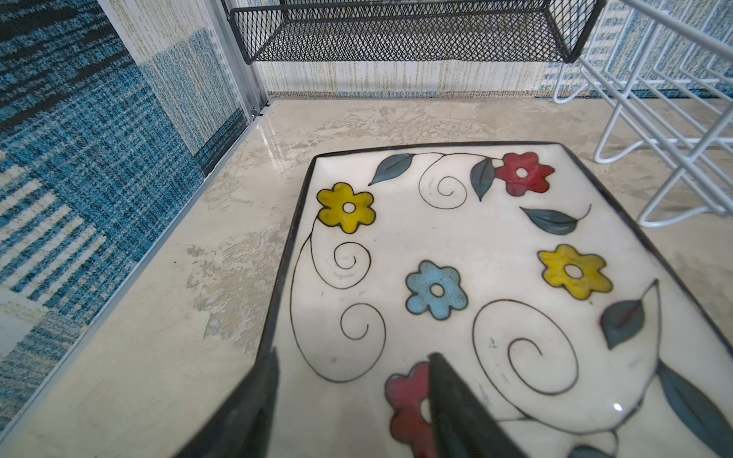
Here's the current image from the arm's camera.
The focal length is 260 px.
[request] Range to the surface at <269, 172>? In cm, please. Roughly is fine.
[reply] 29 cm.
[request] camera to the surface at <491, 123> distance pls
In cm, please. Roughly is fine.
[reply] 31 cm.
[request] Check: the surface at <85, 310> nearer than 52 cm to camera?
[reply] Yes.
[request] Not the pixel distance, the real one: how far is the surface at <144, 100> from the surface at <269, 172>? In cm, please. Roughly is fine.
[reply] 16 cm.
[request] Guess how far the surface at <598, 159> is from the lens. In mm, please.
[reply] 244 mm.
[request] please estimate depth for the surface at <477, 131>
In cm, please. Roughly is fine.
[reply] 30 cm.
